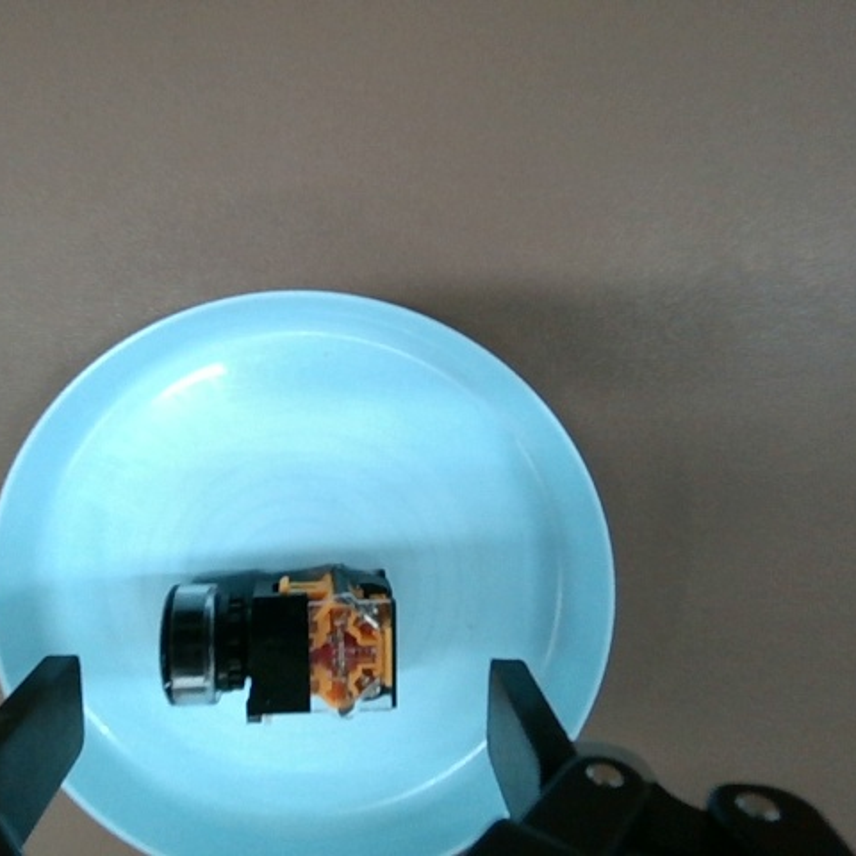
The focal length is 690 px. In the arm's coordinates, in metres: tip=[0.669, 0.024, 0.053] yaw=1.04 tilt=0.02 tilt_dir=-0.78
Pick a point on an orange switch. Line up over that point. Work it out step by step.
Orange switch: at (279, 648)
Spot straight below the gripper: (290, 654)
Gap right in the picture ≈ -0.003 m
Gap up in the picture ≈ 0.002 m
Picture right, in the arm's axes = (cos(yaw), sin(yaw)) = (cos(1.04), sin(1.04)) = (0.506, 0.862)
Picture up, in the arm's axes = (-sin(yaw), cos(yaw)) = (-0.862, 0.506)
Move = gap right × picture right + gap up × picture up = -0.003 × (0.506, 0.862) + 0.002 × (-0.862, 0.506) = (-0.003, -0.002) m
New position = tip + move = (0.669, 0.024) + (-0.003, -0.002) = (0.666, 0.022) m
Length of the move = √((-0.003)² + (-0.002)²) = 0.004 m
Lined up before the move (within 0.02 m)? 0.004 < 0.02, so yes
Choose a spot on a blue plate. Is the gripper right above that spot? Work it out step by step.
Blue plate: at (288, 430)
Spot straight below the gripper: (290, 654)
Gap right in the picture ≈ -0.001 m
Gap up in the picture ≈ 0.059 m
Picture right, in the arm's axes = (cos(yaw), sin(yaw)) = (cos(1.04), sin(1.04)) = (0.506, 0.862)
Picture up, in the arm's axes = (-sin(yaw), cos(yaw)) = (-0.862, 0.506)
Move = gap right × picture right + gap up × picture up = -0.001 × (0.506, 0.862) + 0.059 × (-0.862, 0.506) = (-0.051, 0.029) m
New position = tip + move = (0.669, 0.024) + (-0.051, 0.029) = (0.618, 0.053) m
Length of the move = √((-0.051)² + 0.029²) = 0.059 m
Lined up (within 0.02 m)? 0.059 ≥ 0.02, so no
